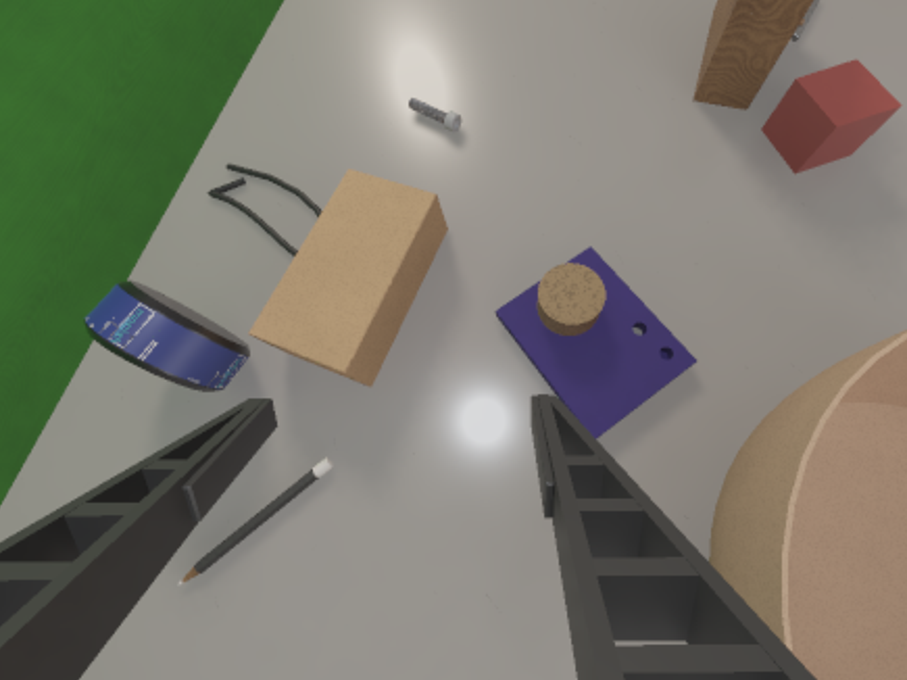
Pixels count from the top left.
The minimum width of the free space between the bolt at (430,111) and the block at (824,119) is 24.9cm.
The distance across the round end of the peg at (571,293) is 4.3cm.
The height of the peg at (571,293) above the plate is 2.4cm.
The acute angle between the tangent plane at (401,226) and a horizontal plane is 0°.
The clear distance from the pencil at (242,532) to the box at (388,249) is 5.2cm.
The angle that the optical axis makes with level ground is 71°.
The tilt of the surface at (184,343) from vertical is 39°.
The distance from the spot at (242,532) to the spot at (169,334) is 12.9cm.
